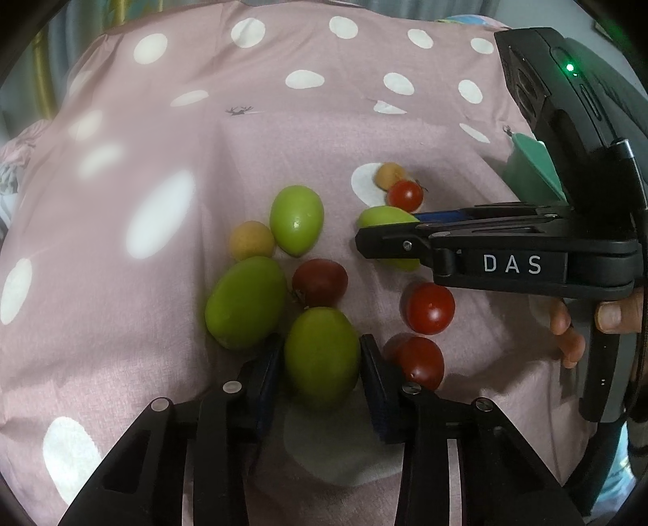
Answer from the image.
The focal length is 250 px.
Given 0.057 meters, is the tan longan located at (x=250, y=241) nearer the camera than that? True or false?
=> False
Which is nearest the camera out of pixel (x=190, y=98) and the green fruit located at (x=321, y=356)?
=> Should be the green fruit located at (x=321, y=356).
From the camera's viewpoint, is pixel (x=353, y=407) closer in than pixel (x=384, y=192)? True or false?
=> True
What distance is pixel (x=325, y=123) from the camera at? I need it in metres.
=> 0.218 meters, roughly.
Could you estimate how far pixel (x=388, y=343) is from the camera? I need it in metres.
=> The depth is 0.132 meters.
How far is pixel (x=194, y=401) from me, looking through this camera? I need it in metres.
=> Roughly 0.070 meters.
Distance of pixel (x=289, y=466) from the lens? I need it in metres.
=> About 0.072 meters.
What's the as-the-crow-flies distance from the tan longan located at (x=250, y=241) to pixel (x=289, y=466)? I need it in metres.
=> Approximately 0.110 meters.
